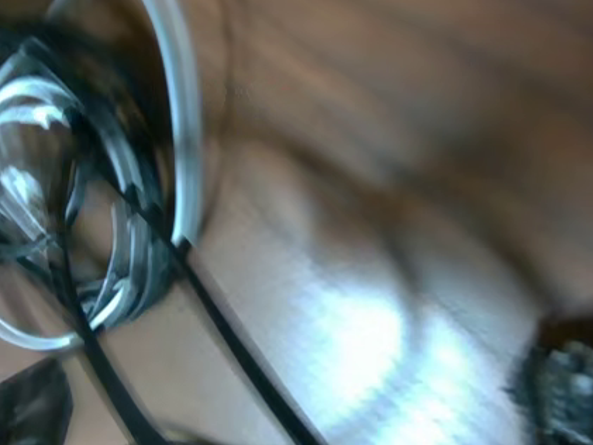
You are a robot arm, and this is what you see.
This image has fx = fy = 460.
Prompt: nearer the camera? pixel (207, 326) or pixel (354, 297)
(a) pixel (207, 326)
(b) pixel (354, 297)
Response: b

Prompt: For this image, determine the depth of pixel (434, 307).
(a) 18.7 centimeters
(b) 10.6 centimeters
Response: b

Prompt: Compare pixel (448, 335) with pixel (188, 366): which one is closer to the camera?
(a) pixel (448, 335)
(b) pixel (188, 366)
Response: a

